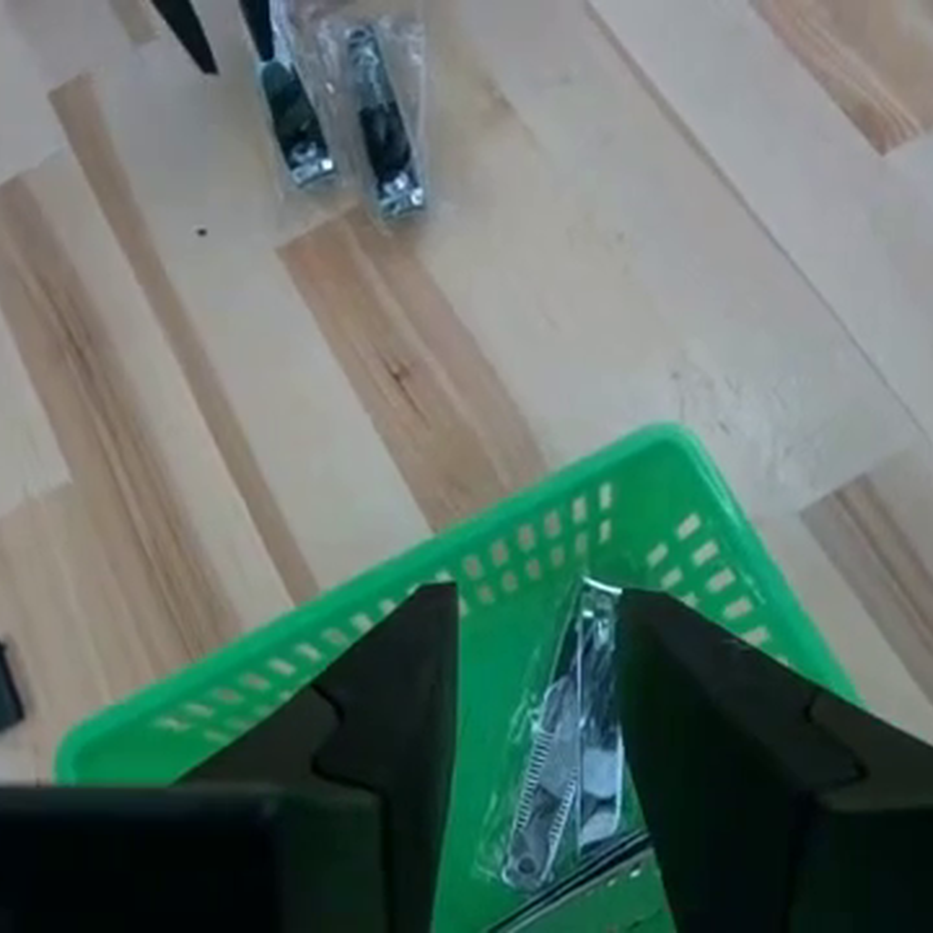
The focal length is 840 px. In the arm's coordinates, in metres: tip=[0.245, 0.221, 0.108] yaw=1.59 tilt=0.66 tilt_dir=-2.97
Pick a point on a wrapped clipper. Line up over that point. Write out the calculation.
Wrapped clipper: pixel (574, 714)
Going straight down, the gripper lands at: (551, 667)
Error right in the picture ≈ 0.006 m
Error up in the picture ≈ -0.012 m
Picture right, in the arm's axes = (cos(yaw), sin(yaw)) = (cos(1.59), sin(1.59)) = (-0.019, 1.000)
Picture up, in the arm's axes = (-sin(yaw), cos(yaw)) = (-1.000, -0.019)
Move = error right × picture right + error up × picture up = 0.006 × (-0.019, 1.000) + (-0.012) × (-1.000, -0.019) = (0.012, 0.006) m
Target = tip + move = (0.245, 0.221) + (0.012, 0.006) = (0.257, 0.227) m
Distance to move = √(0.012² + 0.006²) = 0.013 m
Lined up before moving (within 0.02 m)? 0.013 < 0.02, so yes
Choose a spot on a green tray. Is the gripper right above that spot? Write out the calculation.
Green tray: pixel (501, 654)
Going straight down, the gripper lands at: (551, 667)
Error right in the picture ≈ -0.013 m
Error up in the picture ≈ 0.004 m
Picture right, in the arm's axes = (cos(yaw), sin(yaw)) = (cos(1.59), sin(1.59)) = (-0.019, 1.000)
Picture up, in the arm's axes = (-sin(yaw), cos(yaw)) = (-1.000, -0.019)
Move = error right × picture right + error up × picture up = -0.013 × (-0.019, 1.000) + 0.004 × (-1.000, -0.019) = (-0.004, -0.013) m
Target = tip + move = (0.245, 0.221) + (-0.004, -0.013) = (0.241, 0.208) m
Distance to move = √((-0.004)² + (-0.013)²) = 0.014 m
Lined up (within 0.02 m)? 0.014 < 0.02, so yes
